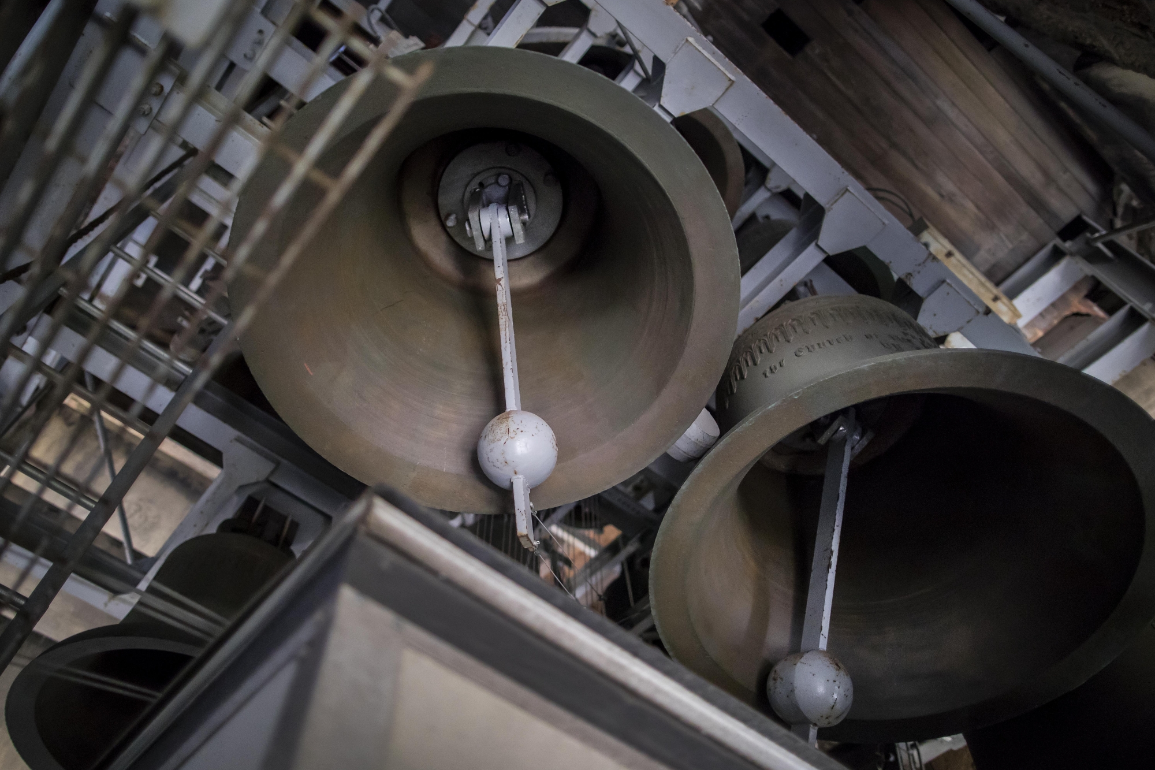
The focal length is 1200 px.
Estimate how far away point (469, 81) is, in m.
2.436
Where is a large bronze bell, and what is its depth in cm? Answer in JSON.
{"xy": [434, 303], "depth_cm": 305.8}
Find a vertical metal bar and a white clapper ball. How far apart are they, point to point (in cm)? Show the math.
Vertical metal bar: pixel (827, 539), depth ≈ 291.8 cm
White clapper ball: pixel (811, 689), depth ≈ 272.2 cm
Gap across the image ≈ 32.5 cm
Depth gap = 291.8 − 272.2 = 19.6 cm
Total distance = √(gap across the image² + depth gap²) = √(32.5² + 19.6²) = 38.0 cm
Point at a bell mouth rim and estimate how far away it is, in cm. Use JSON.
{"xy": [684, 203], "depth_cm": 259.5}
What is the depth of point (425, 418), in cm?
286.3
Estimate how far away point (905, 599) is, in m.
3.128
